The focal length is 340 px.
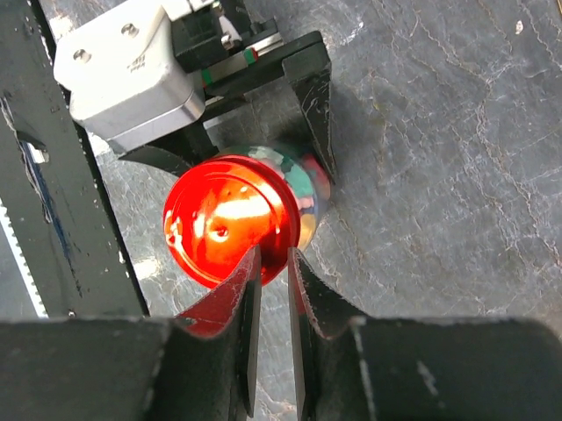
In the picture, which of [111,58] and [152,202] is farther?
[152,202]

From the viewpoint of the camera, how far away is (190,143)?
0.749 feet

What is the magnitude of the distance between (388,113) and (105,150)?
9.79 inches

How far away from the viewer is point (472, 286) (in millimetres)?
259

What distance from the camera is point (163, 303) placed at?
1.074 ft

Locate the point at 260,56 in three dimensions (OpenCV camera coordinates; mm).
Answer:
(-9, -72, 160)

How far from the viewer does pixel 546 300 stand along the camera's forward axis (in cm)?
24.9

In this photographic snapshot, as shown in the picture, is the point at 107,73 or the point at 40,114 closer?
the point at 107,73

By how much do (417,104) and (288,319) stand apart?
20.2cm

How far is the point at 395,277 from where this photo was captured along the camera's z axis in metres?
0.272

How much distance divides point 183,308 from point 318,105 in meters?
0.228

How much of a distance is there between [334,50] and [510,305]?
9.16 inches

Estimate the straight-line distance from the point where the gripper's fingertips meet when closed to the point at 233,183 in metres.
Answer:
0.038

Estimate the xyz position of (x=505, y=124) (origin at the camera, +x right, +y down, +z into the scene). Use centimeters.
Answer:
(15.7, -6.1, 23.7)

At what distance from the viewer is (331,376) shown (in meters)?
0.050

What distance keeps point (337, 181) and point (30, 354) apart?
25.1cm

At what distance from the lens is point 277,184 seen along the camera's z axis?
0.148 m

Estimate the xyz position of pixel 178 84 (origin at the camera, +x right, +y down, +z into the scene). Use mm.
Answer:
(-34, -42, 114)

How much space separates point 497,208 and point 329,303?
0.706 feet

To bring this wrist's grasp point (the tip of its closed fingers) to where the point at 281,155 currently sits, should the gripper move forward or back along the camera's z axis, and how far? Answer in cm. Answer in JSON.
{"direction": "forward", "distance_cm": 7.7}

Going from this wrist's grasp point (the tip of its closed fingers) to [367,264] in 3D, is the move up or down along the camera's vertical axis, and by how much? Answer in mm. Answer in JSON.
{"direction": "down", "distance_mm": 22}

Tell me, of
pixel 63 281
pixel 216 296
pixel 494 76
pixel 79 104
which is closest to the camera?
pixel 216 296

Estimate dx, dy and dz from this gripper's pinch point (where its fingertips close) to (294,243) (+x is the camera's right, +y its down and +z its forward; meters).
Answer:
(0.009, -0.007, 0.004)

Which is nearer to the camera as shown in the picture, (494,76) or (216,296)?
(216,296)

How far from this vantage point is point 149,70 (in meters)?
0.111

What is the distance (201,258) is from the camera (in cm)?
15.8

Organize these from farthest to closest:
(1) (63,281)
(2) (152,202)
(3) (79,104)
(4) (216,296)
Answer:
(1) (63,281), (2) (152,202), (3) (79,104), (4) (216,296)
